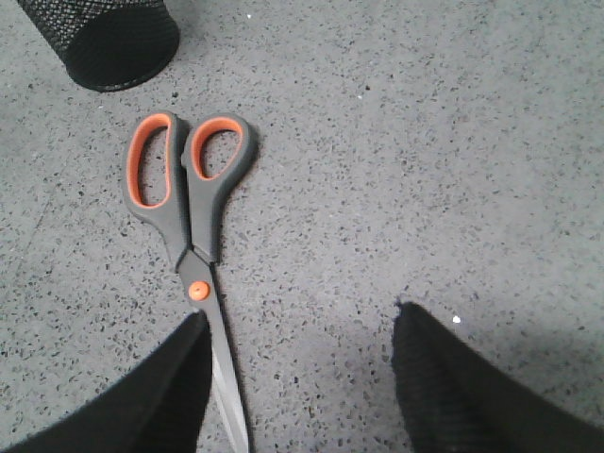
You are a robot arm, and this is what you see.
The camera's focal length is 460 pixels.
the scissors at (187, 216) offset from gripper (L/R) ... left 2.5 inches
forward reach from the fingertips to the scissors at (187, 216) ... 5.5 inches
